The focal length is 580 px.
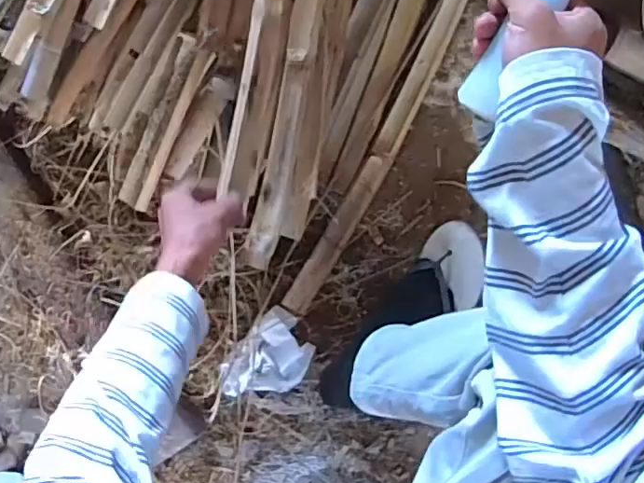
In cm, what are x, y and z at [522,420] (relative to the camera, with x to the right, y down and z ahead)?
(13.2, 11.7, 34.7)

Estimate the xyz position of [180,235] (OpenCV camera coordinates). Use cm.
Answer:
(-13.7, -0.5, 54.9)

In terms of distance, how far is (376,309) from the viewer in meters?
0.801

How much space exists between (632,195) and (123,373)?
683mm

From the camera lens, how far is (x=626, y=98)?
2.344 feet

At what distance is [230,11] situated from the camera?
0.641m

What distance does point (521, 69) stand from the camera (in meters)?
0.290

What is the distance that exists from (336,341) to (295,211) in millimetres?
216

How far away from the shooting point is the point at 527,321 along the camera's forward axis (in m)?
0.340

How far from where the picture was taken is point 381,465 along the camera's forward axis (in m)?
0.826

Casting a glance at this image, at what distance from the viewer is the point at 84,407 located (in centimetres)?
39.3

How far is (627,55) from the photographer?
0.676 meters

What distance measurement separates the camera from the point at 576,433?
1.023 feet

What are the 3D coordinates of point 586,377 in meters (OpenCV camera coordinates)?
(0.156, 0.082, 0.306)
